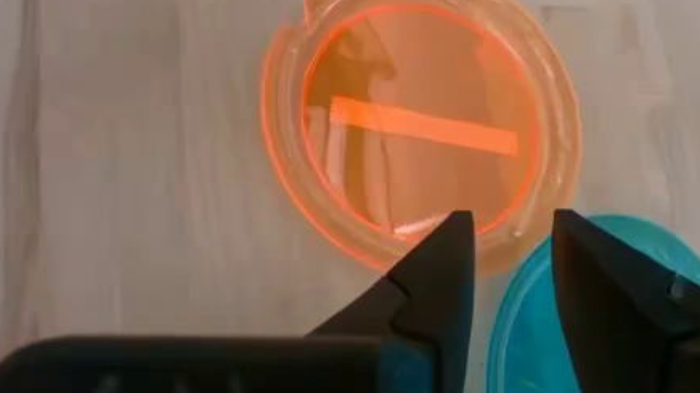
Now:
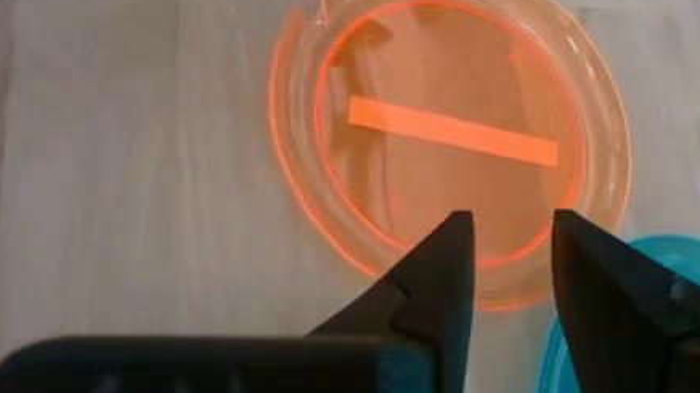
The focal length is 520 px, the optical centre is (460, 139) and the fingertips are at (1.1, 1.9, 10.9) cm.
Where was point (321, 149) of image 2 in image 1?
[307, 148]
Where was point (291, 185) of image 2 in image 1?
[283, 180]
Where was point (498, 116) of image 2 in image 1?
[463, 110]
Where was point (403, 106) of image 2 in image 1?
[379, 105]
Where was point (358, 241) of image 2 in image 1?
[344, 228]
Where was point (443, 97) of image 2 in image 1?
[414, 94]
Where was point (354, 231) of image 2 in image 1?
[339, 220]
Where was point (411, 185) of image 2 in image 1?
[387, 176]
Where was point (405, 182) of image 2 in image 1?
[382, 173]
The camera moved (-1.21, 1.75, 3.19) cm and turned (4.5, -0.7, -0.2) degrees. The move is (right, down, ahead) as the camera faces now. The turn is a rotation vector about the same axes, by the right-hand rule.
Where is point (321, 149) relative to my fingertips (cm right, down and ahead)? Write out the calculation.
Same point in image 1: (307, 148)
Lens distortion: small
Corrected for the turn = (307, 148) rotated by (-4.5, 0.7, 0.2) degrees = (313, 188)
Parallax in y = 188 - 149 = 39 px
Pixels from centre = 188 - 139 = 49 px
Depth = (focal length * move down - pixels from centre * move ahead) / parallax = (520 * 1.75 - 49 * 3.19) / 39 = (910 - 156.31) / 39 = 753.69 / 39 = 19.3 cm
Right of the camera = (x - centre x) * depth / focal length = (321 - 460) * 19.3 / 520 = -5.2 cm
Down from the camera = (y - centre y) * depth / focal length = (149 - 139) * 19.3 / 520 = 0.4 cm
From the fingertips = (right, down, depth) - fingertips = (-5.2, 0.4, 19.3) - (1.1, 1.9, 10.9) = (-6.3, -1.5, 8.4) cm
Would the fingertips close on that exact spot? no
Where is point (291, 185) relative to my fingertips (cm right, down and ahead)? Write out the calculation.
Same point in image 1: (283, 180)
Lens distortion: small
Corrected for the turn = (283, 180) rotated by (-4.5, 0.7, 0.2) degrees = (288, 221)
Parallax in y = 221 - 185 = 36 px
Pixels from centre = 221 - 139 = 82 px
Depth = (focal length * move down - pixels from centre * move ahead) / parallax = (520 * 1.75 - 82 * 3.19) / 36 = (910 - 261.58) / 36 = 648.42 / 36 = 18.0 cm
Right of the camera = (x - centre x) * depth / focal length = (291 - 460) * 18.0 / 520 = -5.8 cm
Down from the camera = (y - centre y) * depth / focal length = (185 - 139) * 18.0 / 520 = 1.6 cm
From the fingertips = (right, down, depth) - fingertips = (-5.8, 1.6, 18.0) - (1.1, 1.9, 10.9) = (-6.9, -0.3, 7.1) cm
Would the fingertips close on that exact spot? no
